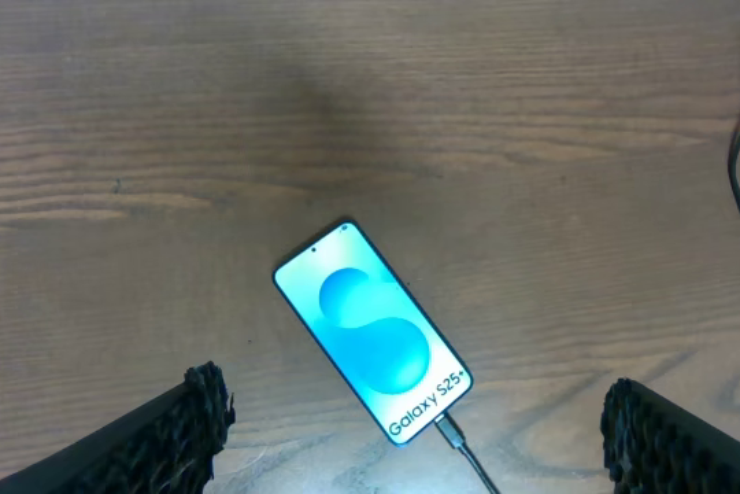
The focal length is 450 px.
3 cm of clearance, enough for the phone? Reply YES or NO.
NO
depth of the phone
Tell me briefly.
Estimated at 32.0 cm.
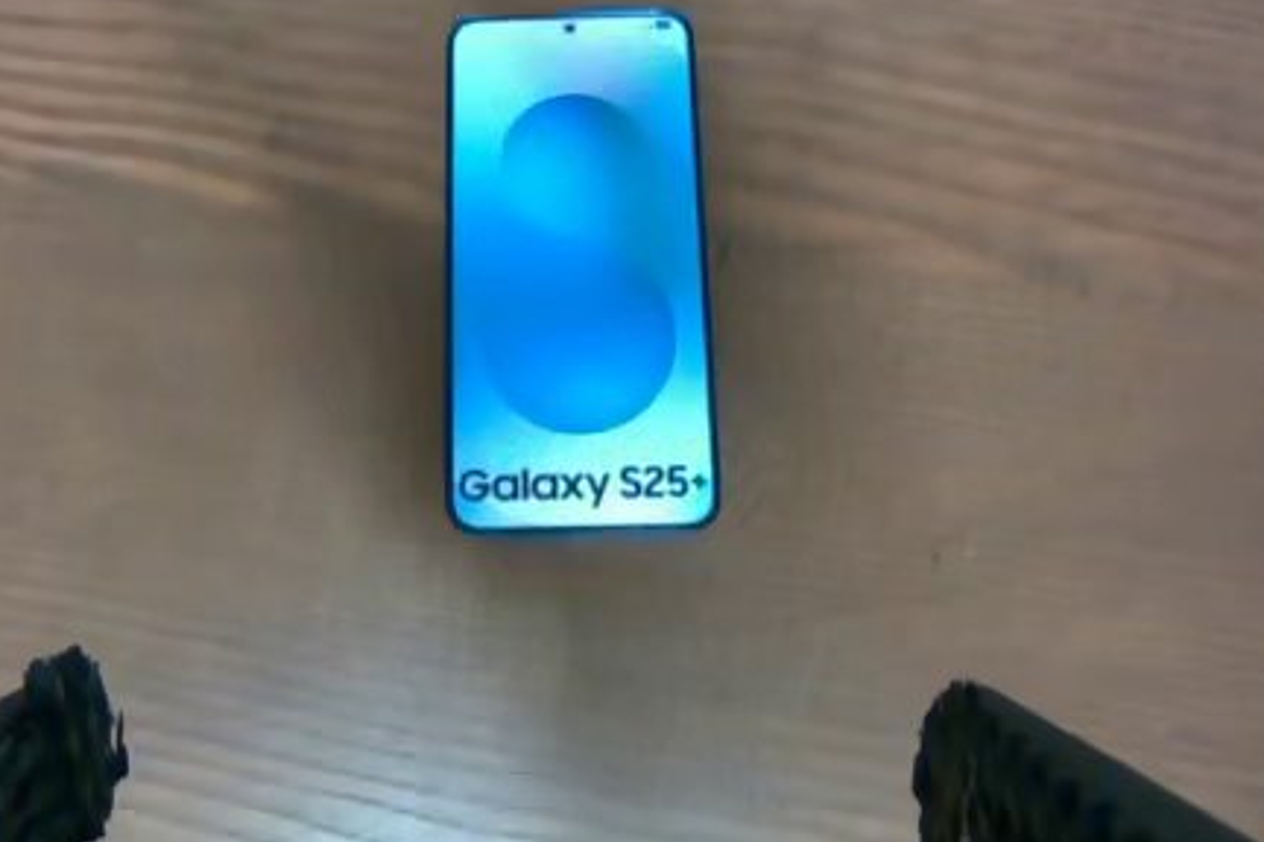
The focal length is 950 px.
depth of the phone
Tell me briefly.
Estimated at 27.0 cm.
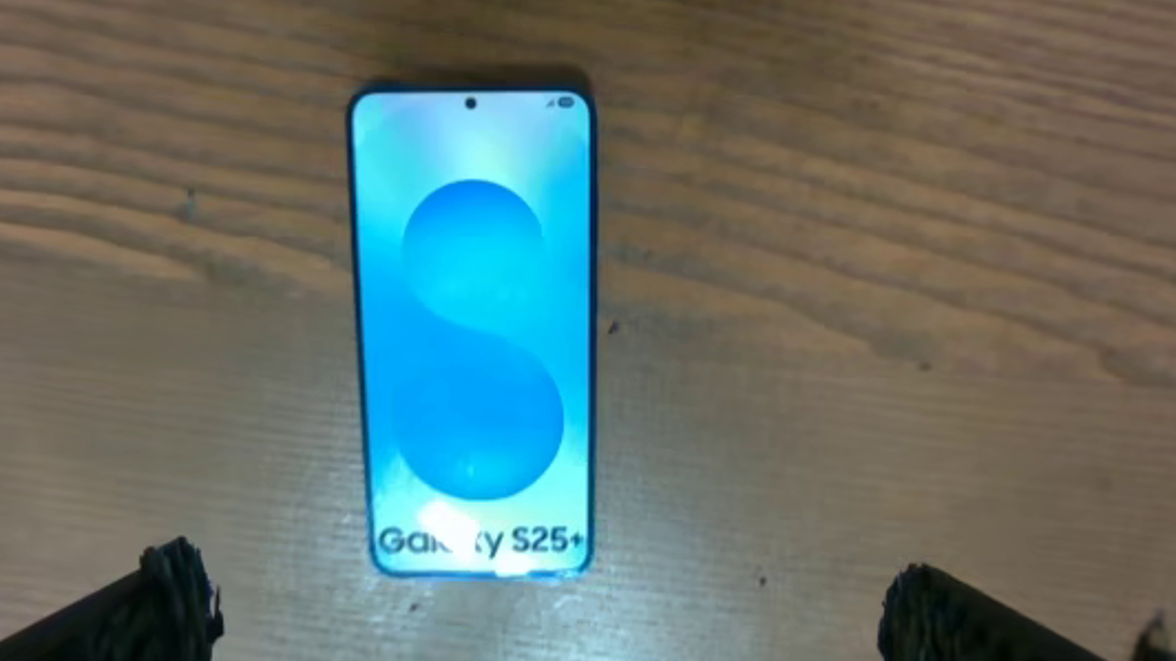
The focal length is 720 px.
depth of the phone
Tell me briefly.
Estimated at 21.4 cm.
